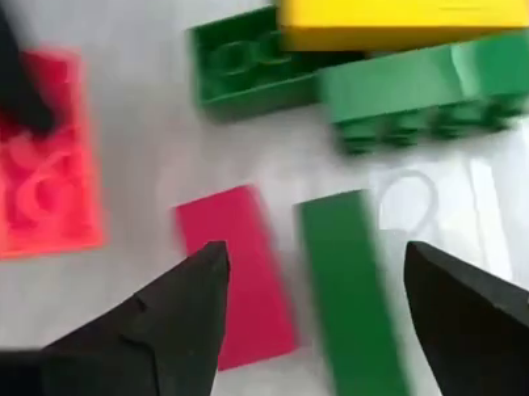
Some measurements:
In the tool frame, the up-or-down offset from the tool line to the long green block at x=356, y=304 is 1 inch down.
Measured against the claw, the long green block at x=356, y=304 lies right.
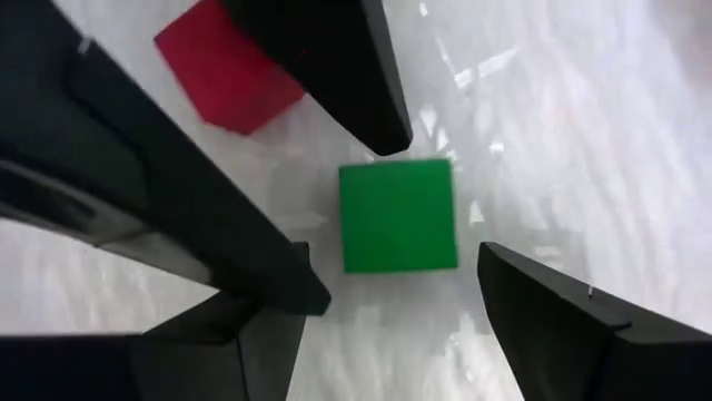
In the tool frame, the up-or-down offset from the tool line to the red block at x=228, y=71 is 2 inches up.
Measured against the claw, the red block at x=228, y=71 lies left.
